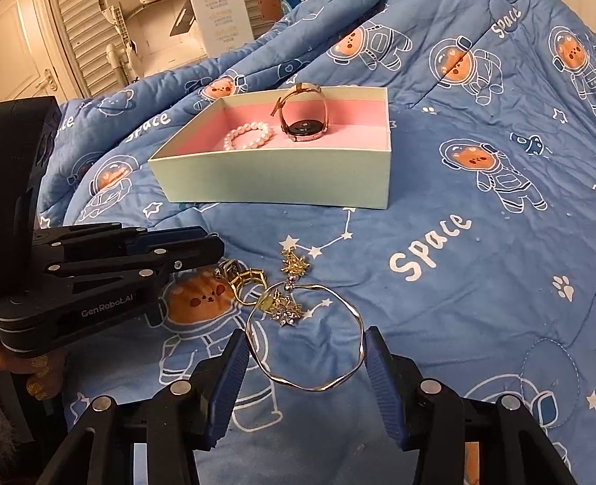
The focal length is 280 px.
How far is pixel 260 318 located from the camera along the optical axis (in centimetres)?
15.4

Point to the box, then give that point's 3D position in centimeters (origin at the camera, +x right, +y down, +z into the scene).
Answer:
(271, 181), at (-1.9, -4.5, 20.3)

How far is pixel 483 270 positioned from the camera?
148 mm

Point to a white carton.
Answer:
(220, 10)

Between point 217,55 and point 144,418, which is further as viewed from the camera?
point 217,55

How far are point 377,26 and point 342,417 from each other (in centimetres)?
40.8

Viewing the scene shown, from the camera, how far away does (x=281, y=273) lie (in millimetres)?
174

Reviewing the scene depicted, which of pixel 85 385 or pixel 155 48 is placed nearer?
pixel 85 385

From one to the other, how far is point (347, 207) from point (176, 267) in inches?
4.94

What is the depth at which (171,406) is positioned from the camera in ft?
0.209

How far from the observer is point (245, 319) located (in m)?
0.155

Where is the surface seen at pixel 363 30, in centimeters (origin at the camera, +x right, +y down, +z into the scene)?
(8.3, -28.6, 29.1)

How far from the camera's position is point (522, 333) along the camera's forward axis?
116mm

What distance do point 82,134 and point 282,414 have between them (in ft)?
1.369

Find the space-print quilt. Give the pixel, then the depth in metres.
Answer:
(492, 227), 0.167 metres

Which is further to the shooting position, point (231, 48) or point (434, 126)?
point (231, 48)

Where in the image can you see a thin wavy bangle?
(308, 342)

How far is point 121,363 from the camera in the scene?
0.450 ft

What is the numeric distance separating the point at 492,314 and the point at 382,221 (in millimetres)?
96

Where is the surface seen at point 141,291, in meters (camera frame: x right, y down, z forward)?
(-0.070, 0.021, 0.112)

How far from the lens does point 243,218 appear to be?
8.44 inches
